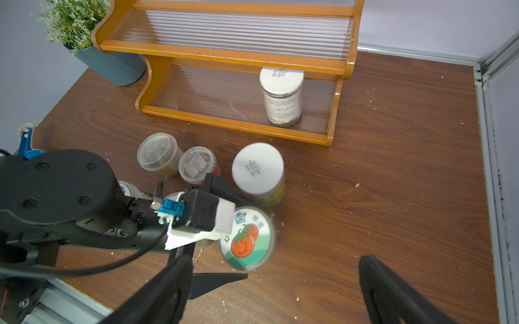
> The persimmon-picture jar at (246, 238): left or right of the hand? Tell me briefly.
Looks like left.
> Find: distance between gripper tips and the white-lidded jar at (259, 168). Give it in centimeters. A rough figure will do. Tell me briefly.
21 cm from the fingertips.
> Along the gripper's pointing direction, how far is the fingertip plane from the persimmon-picture jar at (246, 238)? Give it in centimeters. A rough figure will do. Tell me briefly.
13 cm more.
